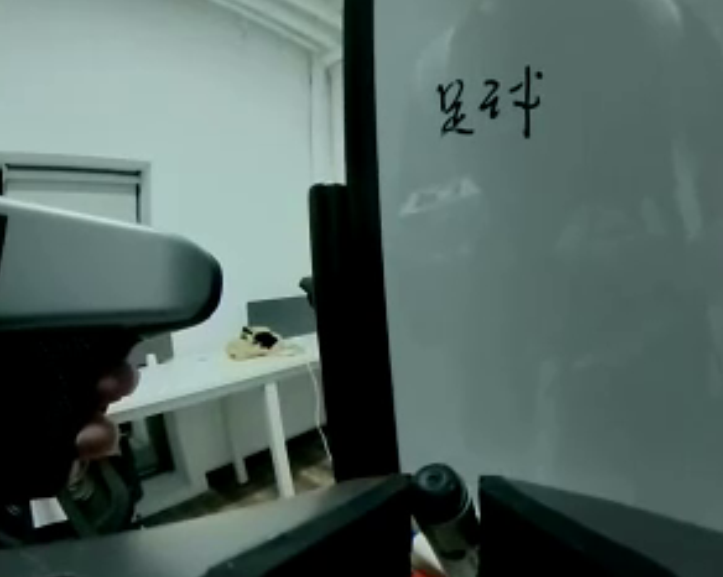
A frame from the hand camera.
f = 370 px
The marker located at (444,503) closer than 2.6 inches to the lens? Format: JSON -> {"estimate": false}
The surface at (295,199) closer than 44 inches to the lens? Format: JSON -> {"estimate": false}
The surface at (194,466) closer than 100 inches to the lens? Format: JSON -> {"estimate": true}
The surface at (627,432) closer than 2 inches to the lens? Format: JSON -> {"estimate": false}
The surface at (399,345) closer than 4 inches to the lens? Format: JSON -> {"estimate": false}
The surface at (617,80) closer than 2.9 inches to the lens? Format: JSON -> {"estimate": false}
